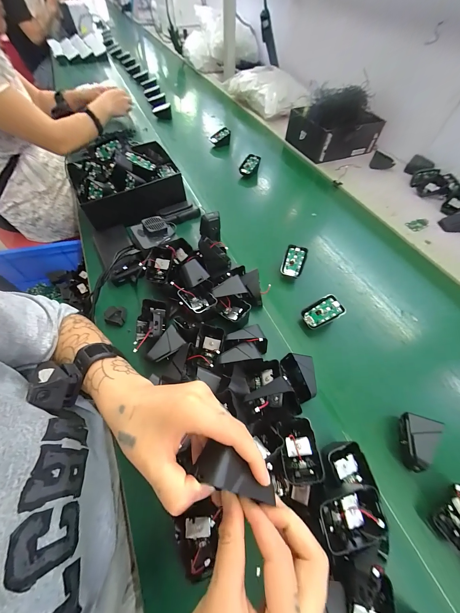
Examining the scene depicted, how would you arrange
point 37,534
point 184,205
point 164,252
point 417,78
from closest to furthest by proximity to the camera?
point 37,534 → point 164,252 → point 184,205 → point 417,78

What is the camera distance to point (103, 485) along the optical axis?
0.289 metres

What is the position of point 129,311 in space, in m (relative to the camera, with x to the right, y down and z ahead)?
(-0.193, 0.010, 0.440)

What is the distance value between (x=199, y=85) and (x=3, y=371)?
1770 mm

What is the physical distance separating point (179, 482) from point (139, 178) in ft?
1.863

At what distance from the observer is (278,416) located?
0.302 meters

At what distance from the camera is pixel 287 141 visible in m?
0.857

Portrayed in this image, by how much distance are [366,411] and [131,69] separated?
191.5cm

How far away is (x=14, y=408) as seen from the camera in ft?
0.609

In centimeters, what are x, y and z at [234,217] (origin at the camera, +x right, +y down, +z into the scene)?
(2.7, -49.9, 128.9)

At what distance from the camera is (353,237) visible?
27.57 inches

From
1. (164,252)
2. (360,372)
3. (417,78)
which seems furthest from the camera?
(417,78)

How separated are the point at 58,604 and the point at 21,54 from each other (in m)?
2.947

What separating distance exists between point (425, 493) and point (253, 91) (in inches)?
51.67

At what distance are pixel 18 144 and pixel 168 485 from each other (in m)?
1.055

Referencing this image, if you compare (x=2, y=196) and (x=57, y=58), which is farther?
(x=57, y=58)

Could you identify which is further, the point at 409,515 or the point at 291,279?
the point at 291,279

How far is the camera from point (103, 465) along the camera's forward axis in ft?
0.991

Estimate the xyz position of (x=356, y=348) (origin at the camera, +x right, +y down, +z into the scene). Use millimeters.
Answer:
(228, 75, 414)

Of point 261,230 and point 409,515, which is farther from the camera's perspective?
point 261,230

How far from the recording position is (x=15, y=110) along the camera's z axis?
631 mm

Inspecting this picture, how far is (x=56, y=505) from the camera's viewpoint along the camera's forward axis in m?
0.196

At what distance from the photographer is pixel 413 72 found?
2.399 feet
